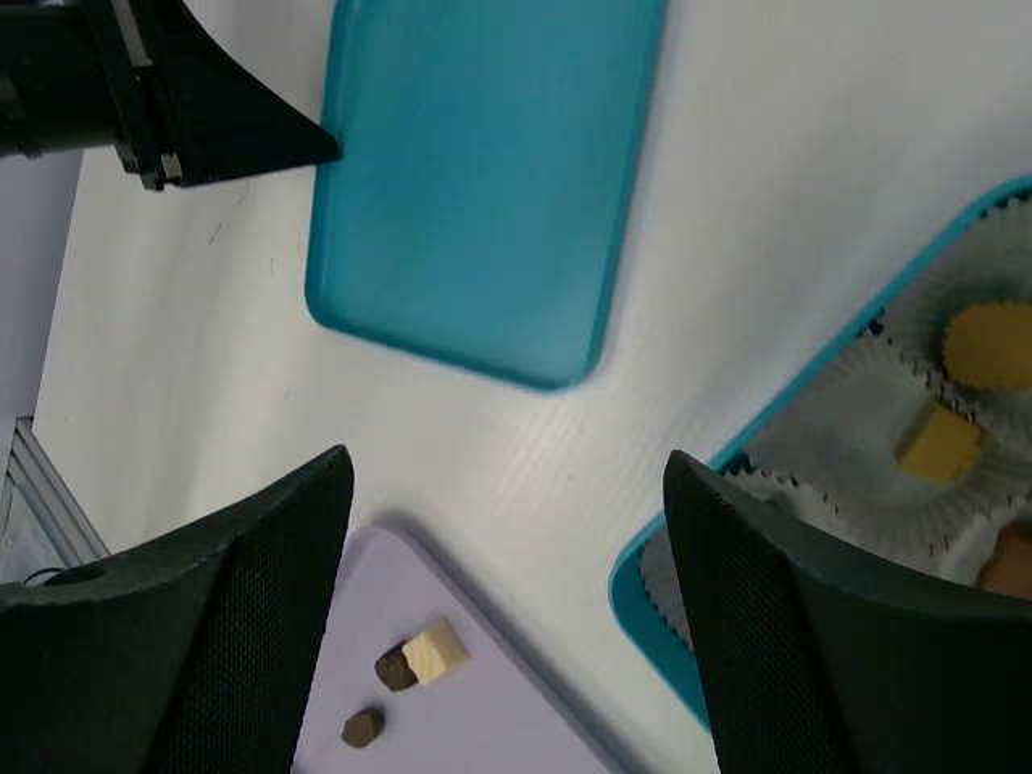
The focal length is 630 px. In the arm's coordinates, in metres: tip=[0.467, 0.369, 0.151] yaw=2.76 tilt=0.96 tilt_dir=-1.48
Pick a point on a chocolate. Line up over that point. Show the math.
Chocolate: at (395, 673)
Spot straight below the gripper: (680, 418)
Error right in the image ≈ -0.148 m
Error up in the image ≈ -0.144 m
Image right, in the arm's axes = (cos(yaw), sin(yaw)) = (cos(2.76), sin(2.76)) = (-0.928, 0.372)
Image up, in the arm's axes = (-sin(yaw), cos(yaw)) = (-0.372, -0.928)
Move = error right · image right + error up · image up = -0.148 · (-0.928, 0.372) + (-0.144) · (-0.372, -0.928) = (0.191, 0.079) m
New position = tip + move = (0.467, 0.369) + (0.191, 0.079) = (0.658, 0.448) m
Distance to move = √(0.191² + 0.079²) = 0.207 m
Already lined up (within 0.02 m)? 0.207 ≥ 0.02, so no
